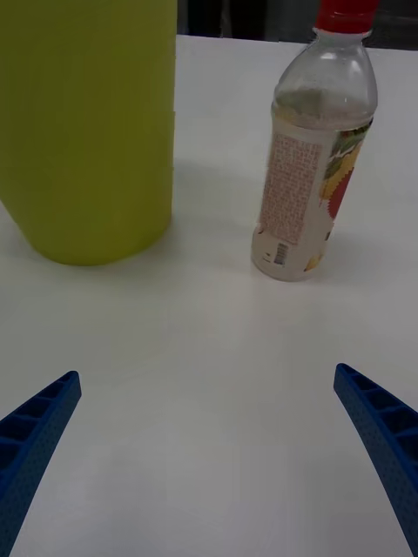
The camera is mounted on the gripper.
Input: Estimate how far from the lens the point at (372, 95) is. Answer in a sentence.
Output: The range from the camera to the point at (372, 95) is 8.3 in.
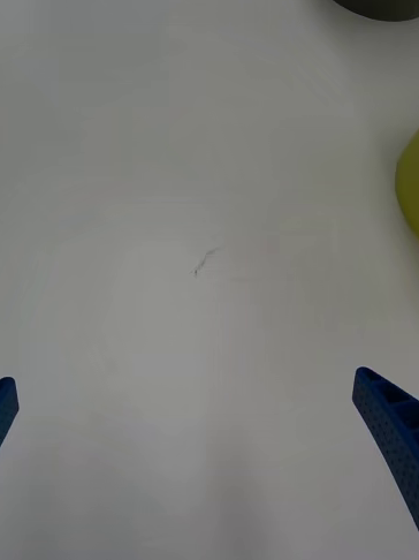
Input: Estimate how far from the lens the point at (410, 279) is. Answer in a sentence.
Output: The range from the camera to the point at (410, 279) is 15.1 in.
